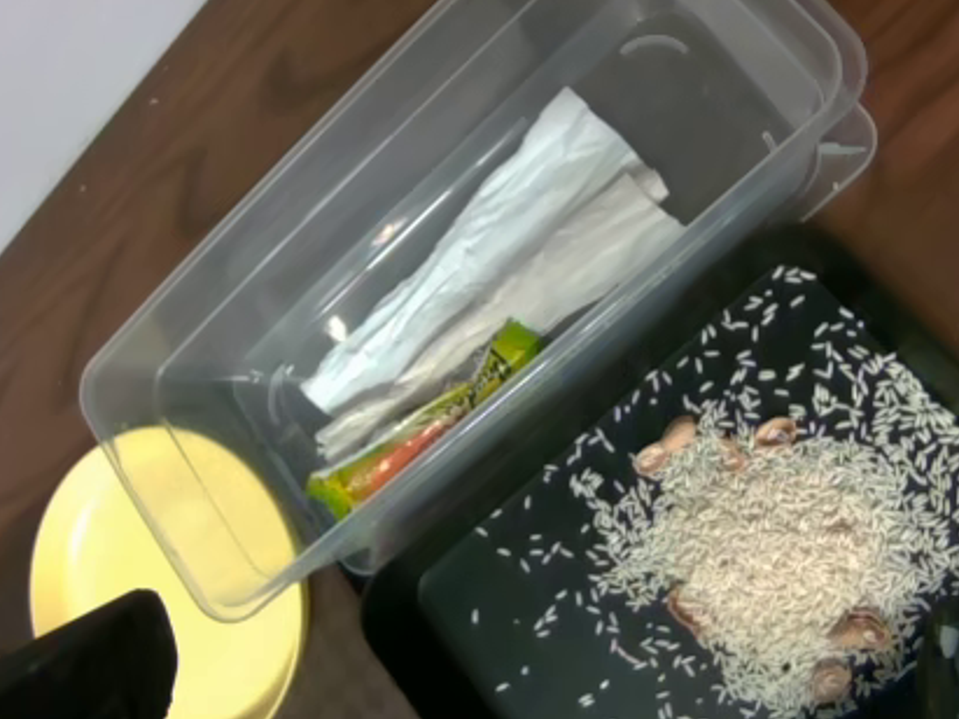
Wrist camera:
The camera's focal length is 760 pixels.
the black tray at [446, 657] ahead of fingertips along the gripper's pointing direction (centimetres)	21
the black tray side-to-side offset relative to the gripper (centimetres; positive means right)	-5
